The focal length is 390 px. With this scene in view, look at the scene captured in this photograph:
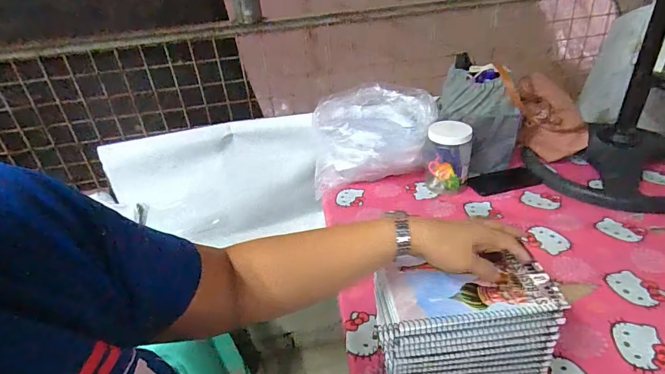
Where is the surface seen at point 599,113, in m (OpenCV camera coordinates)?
(0.806, -0.223, 1.177)

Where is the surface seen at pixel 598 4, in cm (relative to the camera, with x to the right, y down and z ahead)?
(70.4, -48.3, 103.2)

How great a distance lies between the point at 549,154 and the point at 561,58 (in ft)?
1.076

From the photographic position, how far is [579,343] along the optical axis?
22.53 inches

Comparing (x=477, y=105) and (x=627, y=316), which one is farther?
(x=477, y=105)

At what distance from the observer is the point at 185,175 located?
3.314 feet

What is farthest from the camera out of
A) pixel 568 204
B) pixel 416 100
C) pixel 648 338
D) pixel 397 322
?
pixel 416 100

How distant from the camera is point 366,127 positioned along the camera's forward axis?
2.945 feet

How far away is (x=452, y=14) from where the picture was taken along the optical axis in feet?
3.303

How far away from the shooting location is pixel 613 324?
598 mm

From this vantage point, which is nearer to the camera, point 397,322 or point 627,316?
point 397,322

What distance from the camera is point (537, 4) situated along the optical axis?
997mm

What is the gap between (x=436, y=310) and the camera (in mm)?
456

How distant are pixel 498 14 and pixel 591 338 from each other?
79.5 cm

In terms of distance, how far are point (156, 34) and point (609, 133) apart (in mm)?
1096

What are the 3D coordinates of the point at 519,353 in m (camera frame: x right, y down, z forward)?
(0.232, 0.207, 0.483)

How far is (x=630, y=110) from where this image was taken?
1.076m

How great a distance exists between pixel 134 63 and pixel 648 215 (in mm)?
1166

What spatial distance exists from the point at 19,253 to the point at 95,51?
81.5 centimetres

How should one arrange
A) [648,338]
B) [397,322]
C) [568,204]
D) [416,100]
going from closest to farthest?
[397,322] < [648,338] < [568,204] < [416,100]

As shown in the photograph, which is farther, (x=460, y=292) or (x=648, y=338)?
(x=648, y=338)

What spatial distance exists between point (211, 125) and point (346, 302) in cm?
60.0

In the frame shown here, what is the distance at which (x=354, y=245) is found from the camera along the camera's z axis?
43.8 centimetres
